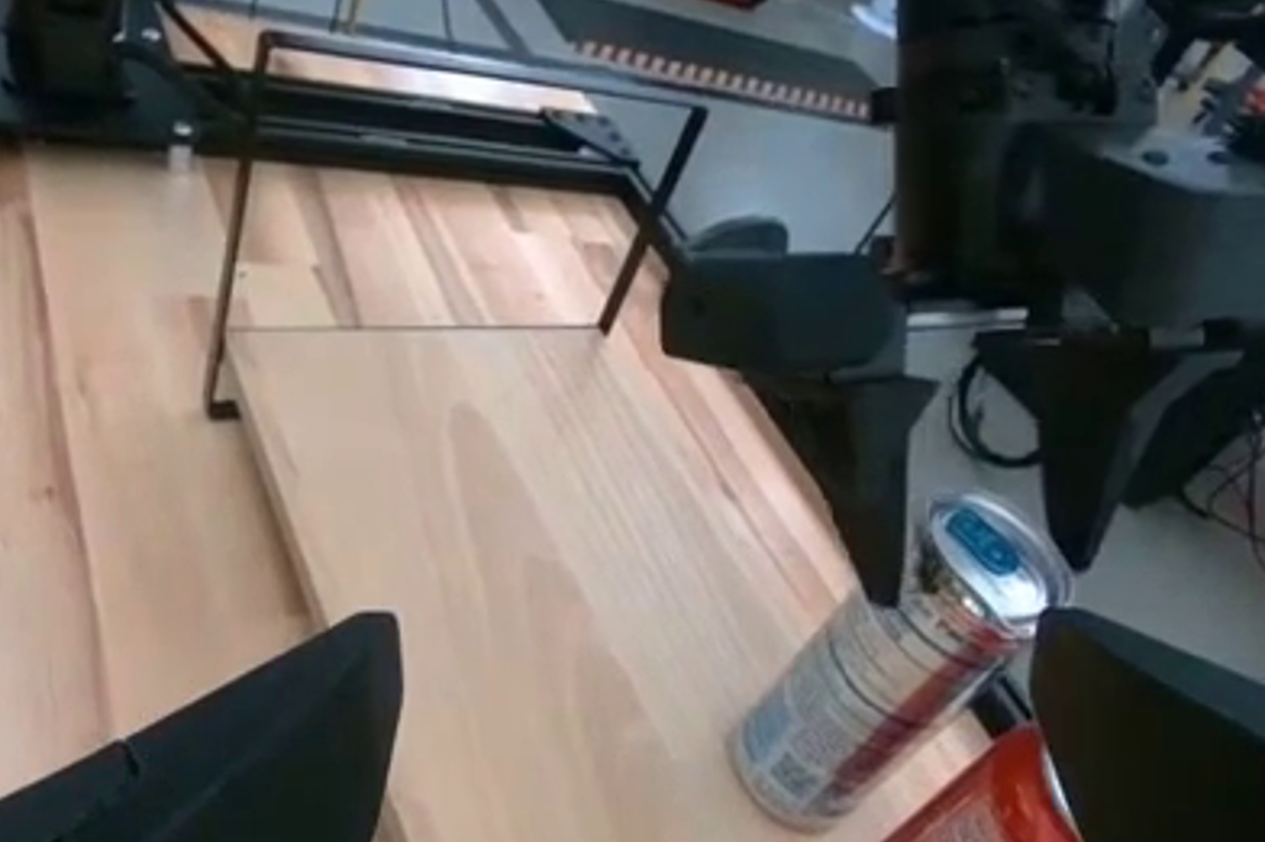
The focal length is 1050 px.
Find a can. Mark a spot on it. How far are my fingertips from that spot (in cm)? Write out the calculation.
Where the fingertips would meet: pixel (733, 647), depth ≈ 10.9 cm
Can: pixel (892, 666), depth ≈ 32.7 cm
Forward = object depth - fingertip depth = 32.7 - 10.9 = 21.8 cm
Right of the fingertips ≈ 7.1 cm
Down from the fingertips ≈ 4.3 cm
Distance = sqrt(forward^2 + right^2 + down^2) = sqrt(21.8^2 + 7.1^2 + 4.3^2) = 23.3 cm
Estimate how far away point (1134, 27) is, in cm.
26.8
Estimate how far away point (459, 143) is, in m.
0.712
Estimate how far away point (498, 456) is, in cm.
46.4
